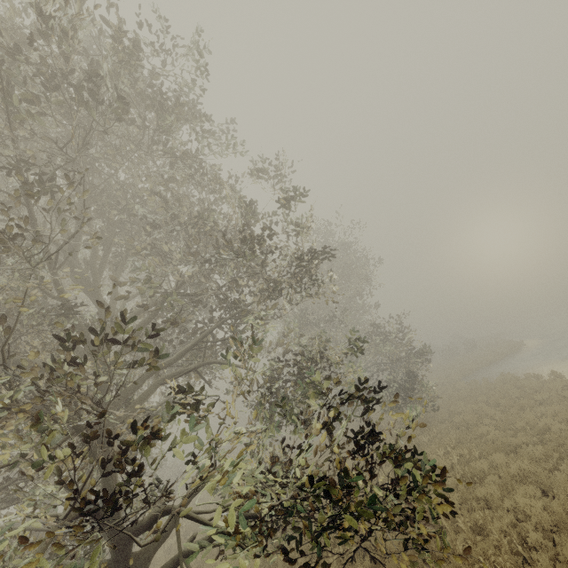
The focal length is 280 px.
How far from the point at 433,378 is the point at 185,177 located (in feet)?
102

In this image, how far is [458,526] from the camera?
25.1 ft

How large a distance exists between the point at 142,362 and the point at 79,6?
6.88 metres

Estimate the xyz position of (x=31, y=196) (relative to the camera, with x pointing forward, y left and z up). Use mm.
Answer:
(3867, 3438, 1190)

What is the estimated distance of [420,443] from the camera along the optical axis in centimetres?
1450

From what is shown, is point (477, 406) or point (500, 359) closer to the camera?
point (477, 406)

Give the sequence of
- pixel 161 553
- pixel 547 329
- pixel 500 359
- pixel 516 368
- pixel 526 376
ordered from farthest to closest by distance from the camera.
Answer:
1. pixel 547 329
2. pixel 500 359
3. pixel 516 368
4. pixel 526 376
5. pixel 161 553

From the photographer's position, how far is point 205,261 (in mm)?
7309

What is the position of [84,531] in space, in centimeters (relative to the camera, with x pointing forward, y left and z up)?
(289, 203, -252)

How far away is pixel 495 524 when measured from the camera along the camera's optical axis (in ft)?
22.5

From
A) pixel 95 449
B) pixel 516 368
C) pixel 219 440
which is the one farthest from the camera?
pixel 516 368

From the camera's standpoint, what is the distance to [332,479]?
3219 millimetres

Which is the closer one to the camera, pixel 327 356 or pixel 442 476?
pixel 442 476

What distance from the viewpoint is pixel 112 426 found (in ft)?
20.0

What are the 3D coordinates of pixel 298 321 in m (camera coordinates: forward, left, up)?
(16.73, -0.86, -2.22)

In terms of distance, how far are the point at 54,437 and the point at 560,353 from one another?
31.2 m

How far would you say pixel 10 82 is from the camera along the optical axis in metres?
4.80

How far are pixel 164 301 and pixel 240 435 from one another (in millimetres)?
4950

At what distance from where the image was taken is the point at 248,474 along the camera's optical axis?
2963mm

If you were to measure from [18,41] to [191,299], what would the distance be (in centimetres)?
625

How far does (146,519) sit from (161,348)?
3.32 metres

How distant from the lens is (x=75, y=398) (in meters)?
3.81

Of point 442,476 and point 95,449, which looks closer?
point 442,476
